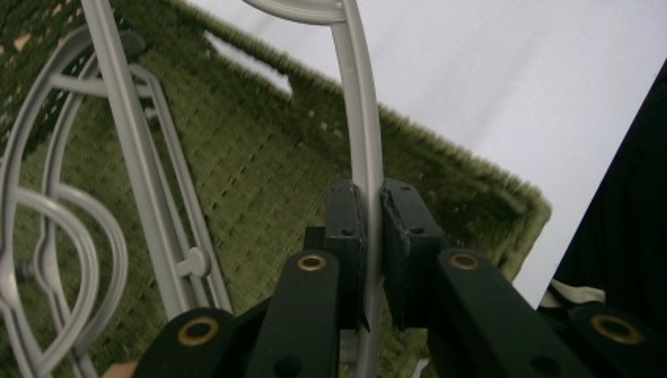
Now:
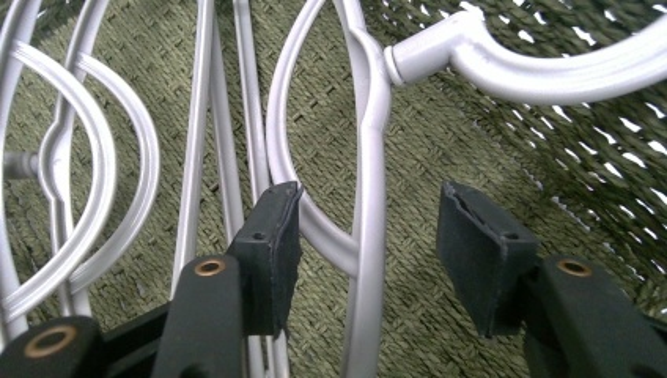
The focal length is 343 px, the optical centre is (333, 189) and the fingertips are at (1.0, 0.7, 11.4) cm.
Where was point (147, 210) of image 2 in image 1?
[122, 287]
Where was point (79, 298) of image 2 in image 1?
[83, 359]
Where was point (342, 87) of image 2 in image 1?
[250, 166]
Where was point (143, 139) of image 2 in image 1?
[111, 233]
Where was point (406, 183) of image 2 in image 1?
[307, 221]
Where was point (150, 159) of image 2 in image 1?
[119, 248]
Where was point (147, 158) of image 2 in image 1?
[116, 247]
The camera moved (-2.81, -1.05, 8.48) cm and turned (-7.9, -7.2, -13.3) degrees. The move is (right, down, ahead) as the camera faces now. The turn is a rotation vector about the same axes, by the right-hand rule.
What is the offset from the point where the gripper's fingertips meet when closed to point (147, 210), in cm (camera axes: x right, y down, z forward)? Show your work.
Match in image 1: (122, 287)
Lens distortion: small
Without the rotation = (122, 287) rotated by (7.9, 7.2, 13.3) degrees = (171, 192)
Shift in x = 171 − 147 = 24 px
Pixels from centre = 171 − 333 = -162 px
Depth = (focal length × move right − pixels from centre × move ahead) / shift = (343 × (-2.81) − (-162) × 8.48) / 24 = (-963.83 − (-1373.76)) / 24 = 409.93 / 24 = 17.1 cm
Right of the camera ≈ -9.4 cm
Down from the camera ≈ 1.1 cm
Offset = (right, down, depth) − fingertips = (-9.4, 1.1, 17.1) − (1.0, 0.7, 11.4) = (-10.4, 0.4, 5.7) cm
Between the fingers? no
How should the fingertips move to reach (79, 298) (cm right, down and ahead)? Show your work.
Match in image 1: (83, 359)
Lens distortion: small
Without the rotation = (83, 359) rotated by (7.9, 7.2, 13.3) degrees = (130, 244)
Shift in y = 244 − 298 = -54 px
Pixels from centre = 244 − 189 = 55 px
Depth = (focal length × move down − pixels from centre × move ahead) / shift = (343 × (-1.05) − 55 × 8.48) / (-54) = (-360.15 − 466.4) / (-54) = -826.55 / (-54) = 15.3 cm
Right of the camera ≈ -11.5 cm
Down from the camera ≈ 4.9 cm
Offset = (right, down, depth) − fingertips = (-11.5, 4.9, 15.3) − (1.0, 0.7, 11.4) = (-12.5, 4.2, 3.9) cm
Between the fingers? no
